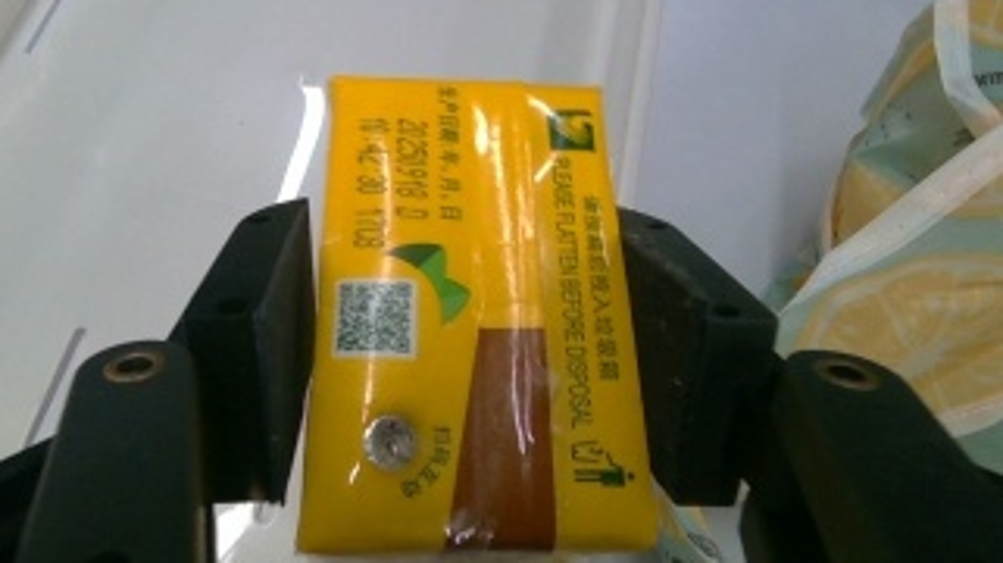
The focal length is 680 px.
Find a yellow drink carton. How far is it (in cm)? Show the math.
Pixel: (470, 323)
Opposite edges: (479, 82), (479, 552)
Size in pixels = 552 - 82 = 470 px
Real size: about 6.7 cm
Distance from the camera = focal length * real size / size in pixels = 680 * 6.7 / 470 = 9.7 cm
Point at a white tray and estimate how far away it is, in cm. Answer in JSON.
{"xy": [54, 136], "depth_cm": 21.1}
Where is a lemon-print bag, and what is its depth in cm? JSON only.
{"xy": [948, 289], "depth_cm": 13.2}
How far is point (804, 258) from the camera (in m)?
0.213
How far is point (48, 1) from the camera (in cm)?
22.8
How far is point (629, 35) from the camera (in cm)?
24.0
